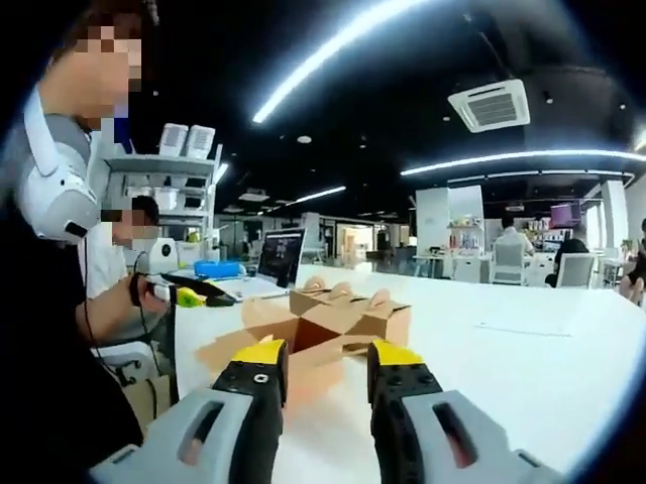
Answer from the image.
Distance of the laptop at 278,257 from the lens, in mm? 928 mm.
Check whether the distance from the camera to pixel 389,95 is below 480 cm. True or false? True.
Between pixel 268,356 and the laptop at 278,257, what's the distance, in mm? 863 mm.
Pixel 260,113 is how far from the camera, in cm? 229.1 cm.
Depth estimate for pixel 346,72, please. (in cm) 167.2 cm.
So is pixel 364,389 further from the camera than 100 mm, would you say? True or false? True.
